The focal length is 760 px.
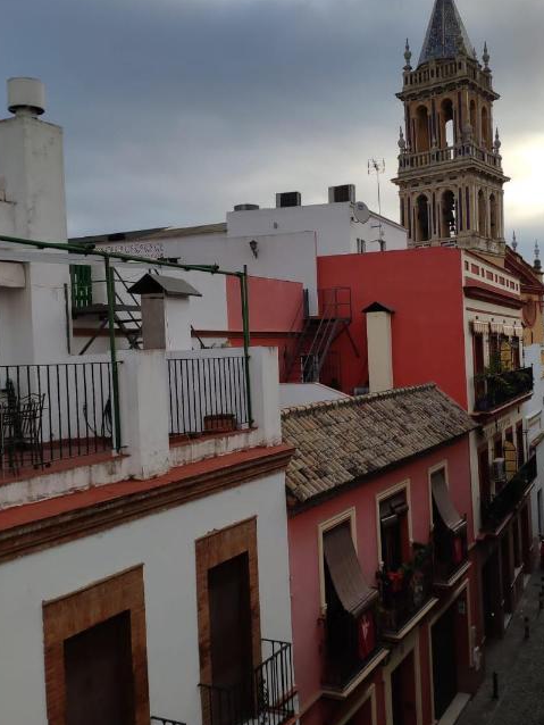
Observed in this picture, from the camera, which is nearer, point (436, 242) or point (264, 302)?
point (264, 302)

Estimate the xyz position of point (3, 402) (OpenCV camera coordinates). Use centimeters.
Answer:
(-353, 53, 1016)

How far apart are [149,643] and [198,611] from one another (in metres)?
0.88

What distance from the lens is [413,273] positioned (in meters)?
20.1

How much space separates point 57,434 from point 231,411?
2301 millimetres

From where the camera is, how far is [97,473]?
7.15 metres

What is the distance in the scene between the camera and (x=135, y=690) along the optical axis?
7.36m

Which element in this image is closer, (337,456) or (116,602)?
(116,602)

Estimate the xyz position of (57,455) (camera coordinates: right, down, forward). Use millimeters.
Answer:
(-2368, 1021, 8488)

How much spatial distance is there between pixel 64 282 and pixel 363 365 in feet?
33.9

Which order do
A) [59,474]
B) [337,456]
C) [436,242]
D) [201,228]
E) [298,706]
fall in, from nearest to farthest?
[59,474], [298,706], [337,456], [201,228], [436,242]

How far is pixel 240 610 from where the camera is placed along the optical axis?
9.42 metres

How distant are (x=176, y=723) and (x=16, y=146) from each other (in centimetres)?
923

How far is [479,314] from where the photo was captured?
21108mm

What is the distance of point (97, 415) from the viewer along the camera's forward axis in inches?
391

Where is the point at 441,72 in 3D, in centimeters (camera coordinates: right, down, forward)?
(1188, -2037, 5289)

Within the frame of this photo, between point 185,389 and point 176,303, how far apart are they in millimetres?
4937

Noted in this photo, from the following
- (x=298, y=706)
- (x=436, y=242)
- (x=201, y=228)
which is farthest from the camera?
(x=436, y=242)

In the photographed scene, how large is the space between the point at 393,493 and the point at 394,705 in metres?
4.01

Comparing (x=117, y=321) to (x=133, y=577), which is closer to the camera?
(x=133, y=577)

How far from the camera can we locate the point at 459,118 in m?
52.2

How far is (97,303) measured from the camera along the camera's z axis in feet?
45.6

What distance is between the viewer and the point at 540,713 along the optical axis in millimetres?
16612
